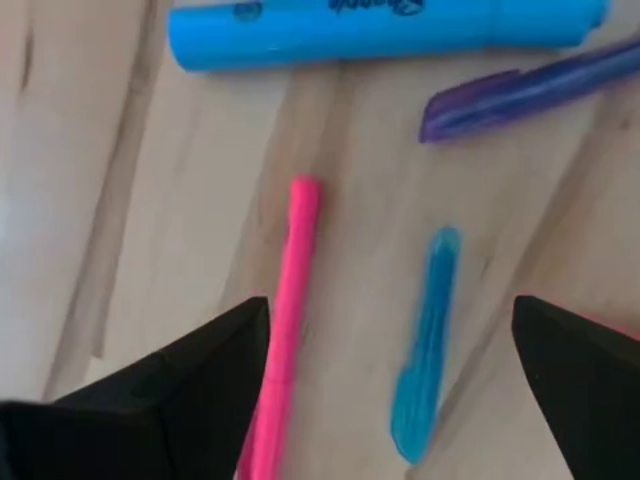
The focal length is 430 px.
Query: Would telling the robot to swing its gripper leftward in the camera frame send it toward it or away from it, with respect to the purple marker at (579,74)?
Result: Away from it
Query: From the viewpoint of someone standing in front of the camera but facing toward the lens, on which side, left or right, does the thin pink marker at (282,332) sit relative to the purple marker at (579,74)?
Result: Right
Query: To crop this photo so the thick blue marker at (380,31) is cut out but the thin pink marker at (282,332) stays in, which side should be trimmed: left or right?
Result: Right
